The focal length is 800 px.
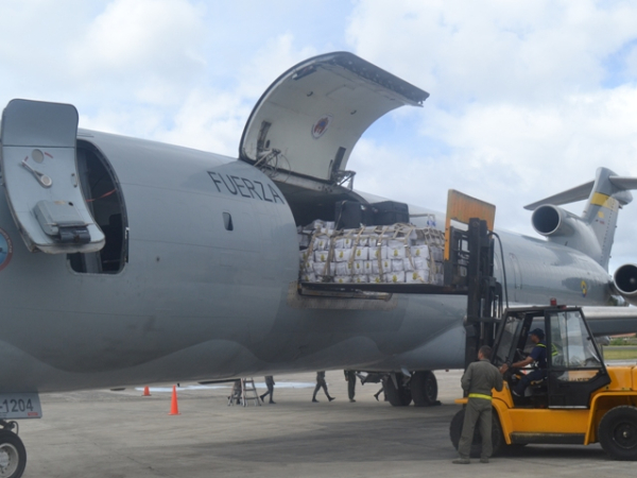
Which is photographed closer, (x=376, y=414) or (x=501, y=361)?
(x=501, y=361)

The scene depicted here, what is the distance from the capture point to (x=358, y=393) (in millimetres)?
25763

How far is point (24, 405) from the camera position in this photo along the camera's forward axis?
8261 millimetres

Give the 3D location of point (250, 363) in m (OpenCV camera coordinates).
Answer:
(-0.91, 1.66, 10.66)

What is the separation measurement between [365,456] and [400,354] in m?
3.80

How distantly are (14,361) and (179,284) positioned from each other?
79.3 inches

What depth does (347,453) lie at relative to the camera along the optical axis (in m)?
11.0

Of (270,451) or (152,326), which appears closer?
(152,326)

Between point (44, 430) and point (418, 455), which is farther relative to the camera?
point (44, 430)

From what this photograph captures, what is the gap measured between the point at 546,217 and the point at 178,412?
1121cm

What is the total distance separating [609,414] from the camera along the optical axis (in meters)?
9.63

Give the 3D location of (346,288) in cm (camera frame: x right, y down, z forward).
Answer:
(39, 69, 1125)

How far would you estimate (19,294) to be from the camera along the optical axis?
7.68 metres

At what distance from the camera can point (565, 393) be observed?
9.97 metres

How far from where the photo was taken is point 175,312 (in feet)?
29.8

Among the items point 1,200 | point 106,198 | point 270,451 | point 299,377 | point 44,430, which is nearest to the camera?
point 1,200

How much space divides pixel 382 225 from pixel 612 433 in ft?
14.1

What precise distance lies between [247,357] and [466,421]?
9.57 ft

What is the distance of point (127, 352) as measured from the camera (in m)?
8.82

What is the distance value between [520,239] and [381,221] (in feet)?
25.9

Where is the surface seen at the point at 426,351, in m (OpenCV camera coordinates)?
(1.99, 2.07, 14.82)

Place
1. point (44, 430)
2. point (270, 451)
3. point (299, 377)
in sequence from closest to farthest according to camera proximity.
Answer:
point (270, 451) < point (44, 430) < point (299, 377)

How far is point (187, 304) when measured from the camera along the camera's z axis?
9.19 meters
